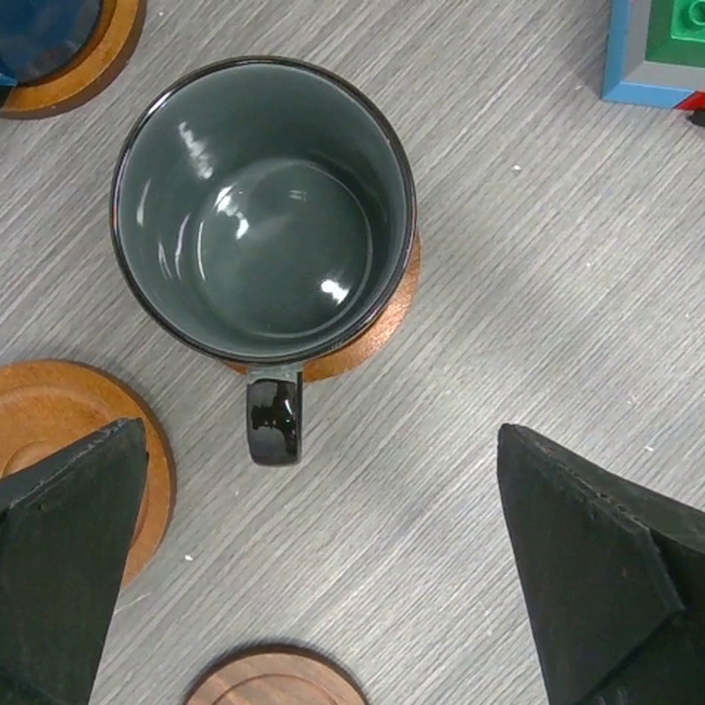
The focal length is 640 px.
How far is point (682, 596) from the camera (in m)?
0.072
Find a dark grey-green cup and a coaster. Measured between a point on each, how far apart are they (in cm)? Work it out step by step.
Dark grey-green cup: pixel (267, 195), depth ≈ 26.8 cm
Coaster: pixel (33, 406), depth ≈ 27.3 cm
Offset across the image ≈ 13.5 cm
Depth offset = 27.3 - 26.8 = 0.5 cm
Total distance = √(offset across the image² + depth offset²) = √(13.5² + 0.5²) = 13.5 cm
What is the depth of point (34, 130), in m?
0.281
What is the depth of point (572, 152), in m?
0.279
